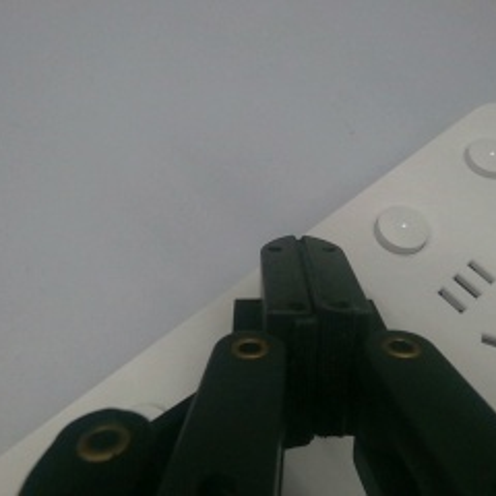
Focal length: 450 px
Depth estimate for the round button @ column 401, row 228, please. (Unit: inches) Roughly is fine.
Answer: 5 in.
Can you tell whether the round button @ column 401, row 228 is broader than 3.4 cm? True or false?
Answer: False.
